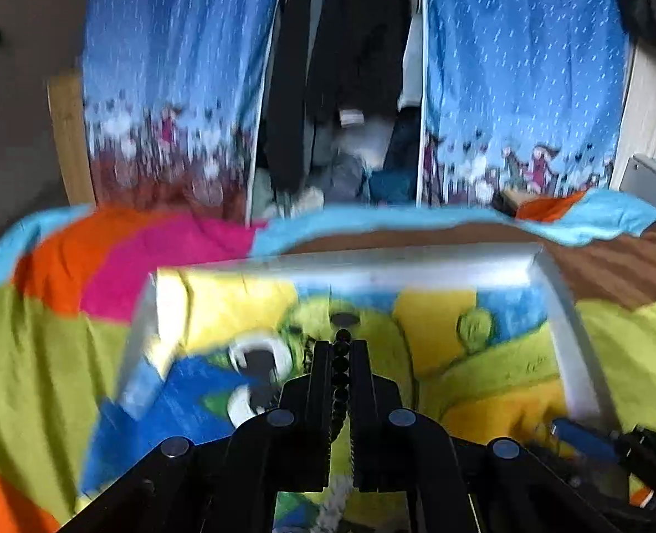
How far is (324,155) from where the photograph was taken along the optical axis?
3.221 feet

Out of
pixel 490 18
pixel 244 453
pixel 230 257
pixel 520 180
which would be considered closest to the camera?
pixel 244 453

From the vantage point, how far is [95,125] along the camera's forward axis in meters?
0.779

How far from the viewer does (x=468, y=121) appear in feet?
2.511

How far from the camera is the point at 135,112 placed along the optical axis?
2.633 ft

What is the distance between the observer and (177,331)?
258 mm

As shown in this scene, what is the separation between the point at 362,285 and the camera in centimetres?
27.8

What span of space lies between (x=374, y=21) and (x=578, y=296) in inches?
30.01

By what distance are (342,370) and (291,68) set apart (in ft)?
2.702

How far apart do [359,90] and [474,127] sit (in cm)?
31.9

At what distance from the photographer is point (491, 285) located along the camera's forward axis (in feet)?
0.881

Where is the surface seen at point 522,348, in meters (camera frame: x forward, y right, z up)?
(0.233, 0.154, -0.066)

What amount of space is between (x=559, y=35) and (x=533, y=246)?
31.31 inches

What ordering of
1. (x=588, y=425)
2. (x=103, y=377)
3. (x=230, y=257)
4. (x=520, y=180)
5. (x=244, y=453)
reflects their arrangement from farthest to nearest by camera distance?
(x=520, y=180) > (x=230, y=257) > (x=103, y=377) > (x=588, y=425) > (x=244, y=453)

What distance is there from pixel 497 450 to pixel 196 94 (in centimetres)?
94.1

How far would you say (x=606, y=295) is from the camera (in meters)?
0.269

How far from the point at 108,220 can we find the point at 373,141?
0.999 metres

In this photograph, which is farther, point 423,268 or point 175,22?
point 175,22

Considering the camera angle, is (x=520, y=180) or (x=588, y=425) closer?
(x=588, y=425)

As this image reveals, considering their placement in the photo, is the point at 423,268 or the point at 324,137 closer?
the point at 423,268

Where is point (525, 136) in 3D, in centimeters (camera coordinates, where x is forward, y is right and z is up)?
(76.4, 53.5, 35.3)

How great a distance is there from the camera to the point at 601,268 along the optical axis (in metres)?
0.311

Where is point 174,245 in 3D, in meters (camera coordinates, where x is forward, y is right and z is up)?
(0.398, -0.194, 0.026)
